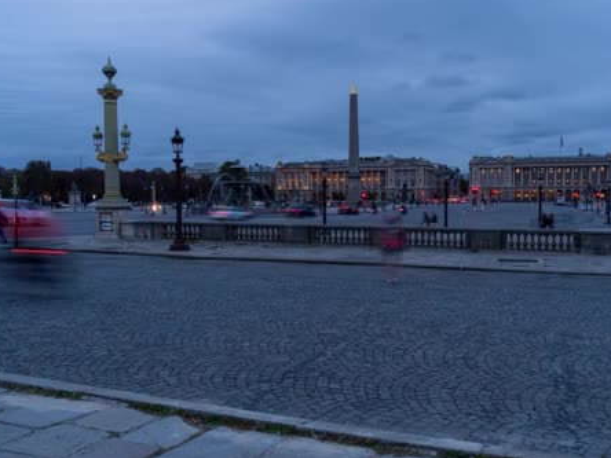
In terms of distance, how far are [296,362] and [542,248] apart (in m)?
19.0

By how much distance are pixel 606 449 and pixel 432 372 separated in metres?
2.63

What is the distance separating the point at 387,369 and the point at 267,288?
781 centimetres

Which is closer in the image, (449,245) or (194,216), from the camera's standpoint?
(449,245)

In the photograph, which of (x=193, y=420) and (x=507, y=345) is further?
(x=507, y=345)

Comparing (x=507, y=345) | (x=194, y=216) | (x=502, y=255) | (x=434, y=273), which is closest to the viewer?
(x=507, y=345)

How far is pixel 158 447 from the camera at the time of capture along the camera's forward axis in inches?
207

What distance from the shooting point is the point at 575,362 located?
8.02 metres

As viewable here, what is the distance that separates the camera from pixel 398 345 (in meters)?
9.02

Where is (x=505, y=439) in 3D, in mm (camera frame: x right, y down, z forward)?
(1813, 1907, 5462)

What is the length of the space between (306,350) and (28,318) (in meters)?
5.67

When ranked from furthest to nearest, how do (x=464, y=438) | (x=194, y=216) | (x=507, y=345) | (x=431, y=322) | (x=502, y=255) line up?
(x=194, y=216)
(x=502, y=255)
(x=431, y=322)
(x=507, y=345)
(x=464, y=438)

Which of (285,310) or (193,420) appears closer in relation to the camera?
(193,420)

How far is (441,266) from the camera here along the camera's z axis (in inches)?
780

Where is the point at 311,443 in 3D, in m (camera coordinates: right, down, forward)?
(0.06, 1.86, 5.32)

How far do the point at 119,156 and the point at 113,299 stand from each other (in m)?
20.1

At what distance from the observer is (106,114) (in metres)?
31.8

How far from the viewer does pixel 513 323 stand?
34.8 ft

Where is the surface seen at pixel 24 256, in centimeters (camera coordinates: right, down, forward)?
(-895, 88, 2001)

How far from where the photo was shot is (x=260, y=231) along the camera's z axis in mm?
29841

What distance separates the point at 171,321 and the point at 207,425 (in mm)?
5415

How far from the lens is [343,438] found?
5.40m

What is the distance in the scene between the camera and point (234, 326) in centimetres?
1050
